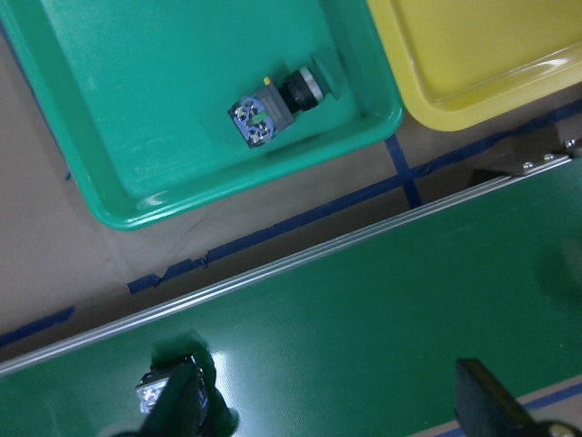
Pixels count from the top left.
Depth-wise, which is further back, pixel (x=207, y=101) or pixel (x=405, y=249)?
Answer: Pixel (x=207, y=101) is the farther one.
Depth-wise, which is further back, pixel (x=2, y=252) or pixel (x=282, y=269)?
Answer: Pixel (x=2, y=252) is the farther one.
Is distance camera to pixel (x=556, y=245) smaller than 0.6 m?
Answer: Yep
How much distance separates the camera from pixel (x=336, y=35) in m?
Answer: 0.322 m or so.
How far does the camera sit from pixel (x=317, y=294) in m?
Answer: Approximately 0.288 m.
Tell me the distance between pixel (x=282, y=269) and pixel (x=336, y=35). Report lengths in m.
Answer: I'd say 0.182 m.
